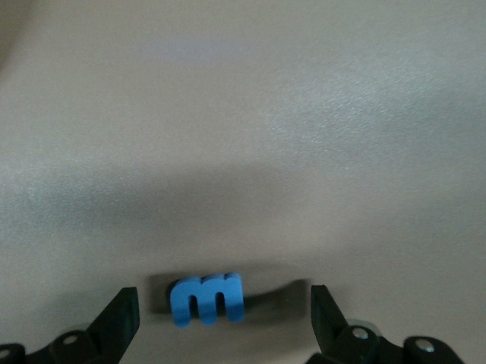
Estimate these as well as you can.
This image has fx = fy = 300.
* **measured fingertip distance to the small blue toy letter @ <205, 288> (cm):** 1.8
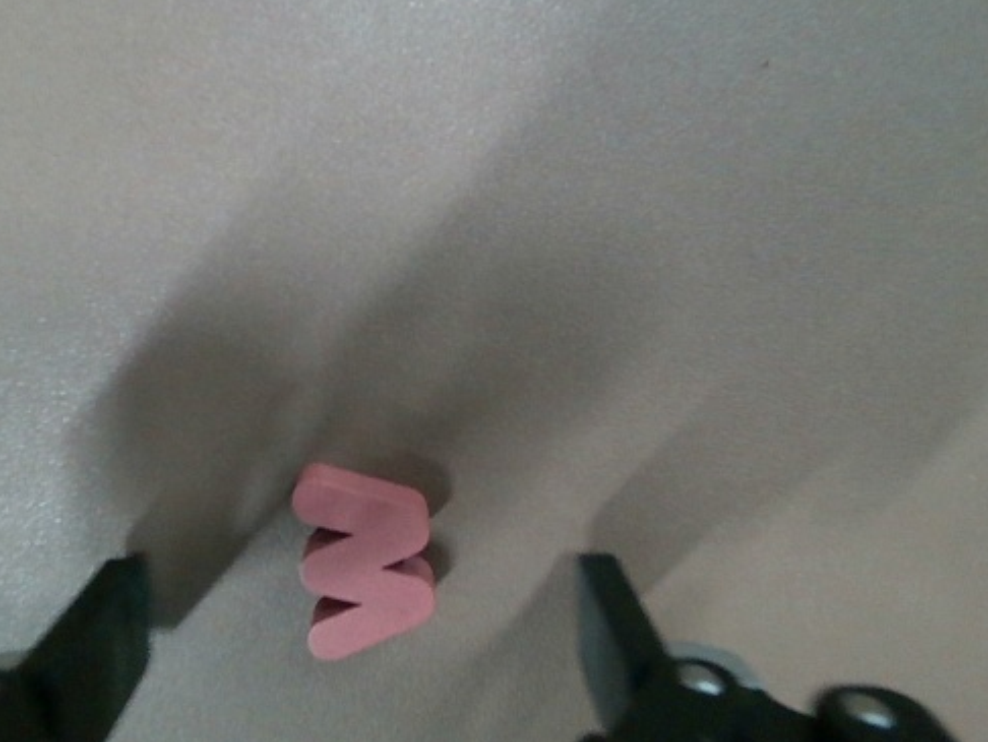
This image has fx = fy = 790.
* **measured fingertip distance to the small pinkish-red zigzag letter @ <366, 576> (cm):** 1.8
